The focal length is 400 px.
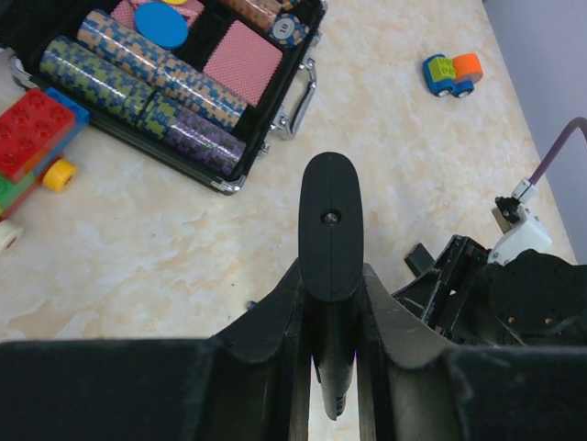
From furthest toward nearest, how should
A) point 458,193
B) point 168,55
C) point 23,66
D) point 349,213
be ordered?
1. point 458,193
2. point 168,55
3. point 23,66
4. point 349,213

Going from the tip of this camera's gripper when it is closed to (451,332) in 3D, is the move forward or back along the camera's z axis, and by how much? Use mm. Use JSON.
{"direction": "forward", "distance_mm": 189}

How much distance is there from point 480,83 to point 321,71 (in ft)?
1.111

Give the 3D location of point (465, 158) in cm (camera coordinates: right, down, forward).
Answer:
(27.2, -9.8, 60.3)

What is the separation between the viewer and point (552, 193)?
2.260 ft

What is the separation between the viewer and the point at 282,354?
77mm

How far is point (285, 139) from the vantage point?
1.525 ft

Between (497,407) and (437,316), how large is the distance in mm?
350

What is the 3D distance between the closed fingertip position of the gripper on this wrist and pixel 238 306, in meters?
0.263

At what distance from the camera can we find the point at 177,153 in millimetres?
373

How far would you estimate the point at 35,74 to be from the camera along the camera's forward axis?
343 millimetres

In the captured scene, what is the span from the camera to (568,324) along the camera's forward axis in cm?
21.5

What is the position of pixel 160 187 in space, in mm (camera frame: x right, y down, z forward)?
(-126, -31, 393)

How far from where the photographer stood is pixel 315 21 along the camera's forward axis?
1.588ft

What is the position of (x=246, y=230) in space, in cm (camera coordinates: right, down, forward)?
(-4.8, 1.0, 41.9)

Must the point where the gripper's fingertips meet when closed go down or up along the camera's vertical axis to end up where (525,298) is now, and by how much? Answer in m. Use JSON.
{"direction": "down", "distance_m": 0.030}

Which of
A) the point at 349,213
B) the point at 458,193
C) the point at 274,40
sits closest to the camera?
the point at 349,213

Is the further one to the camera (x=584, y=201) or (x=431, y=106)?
(x=584, y=201)

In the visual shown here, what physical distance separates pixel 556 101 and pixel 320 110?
20.81 inches

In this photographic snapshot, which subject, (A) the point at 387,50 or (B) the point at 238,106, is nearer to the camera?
(B) the point at 238,106

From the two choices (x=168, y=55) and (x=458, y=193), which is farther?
(x=458, y=193)

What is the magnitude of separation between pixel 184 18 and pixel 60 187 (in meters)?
0.221

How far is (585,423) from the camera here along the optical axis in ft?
0.097

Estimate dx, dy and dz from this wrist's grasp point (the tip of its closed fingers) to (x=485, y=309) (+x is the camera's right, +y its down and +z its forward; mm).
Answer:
(150, 57, 176)

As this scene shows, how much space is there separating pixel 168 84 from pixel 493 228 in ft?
1.626

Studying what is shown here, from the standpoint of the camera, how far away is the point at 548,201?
67.5 cm

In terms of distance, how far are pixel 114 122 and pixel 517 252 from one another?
0.382m
